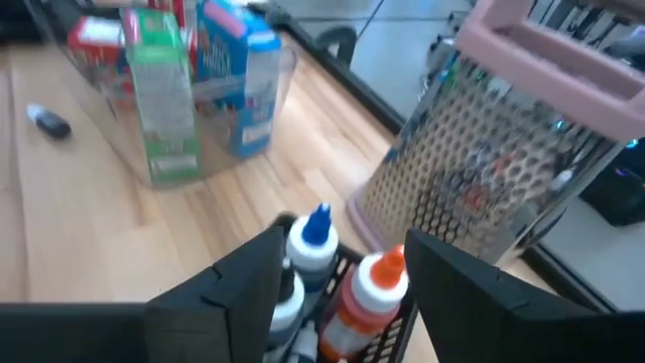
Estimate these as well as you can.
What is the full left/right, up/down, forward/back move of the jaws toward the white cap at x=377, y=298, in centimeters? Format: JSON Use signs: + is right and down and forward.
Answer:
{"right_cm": 1.8, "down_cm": 5.5, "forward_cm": 3.7}
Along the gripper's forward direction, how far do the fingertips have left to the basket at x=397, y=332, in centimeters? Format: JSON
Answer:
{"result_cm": 6.4}
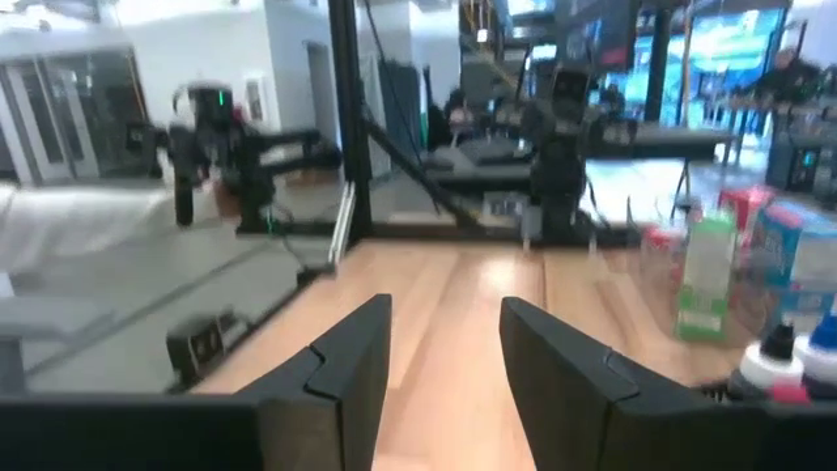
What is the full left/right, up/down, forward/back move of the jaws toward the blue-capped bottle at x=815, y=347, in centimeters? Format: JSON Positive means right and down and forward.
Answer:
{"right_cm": 23.2, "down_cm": 9.6, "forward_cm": 12.0}
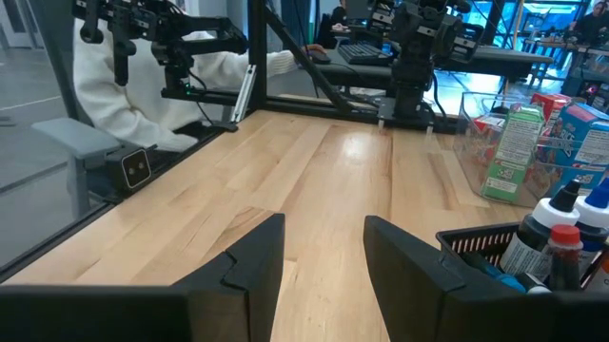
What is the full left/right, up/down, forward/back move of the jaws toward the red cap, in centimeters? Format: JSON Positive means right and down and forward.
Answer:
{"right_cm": 18.4, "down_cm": 6.5, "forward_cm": 10.0}
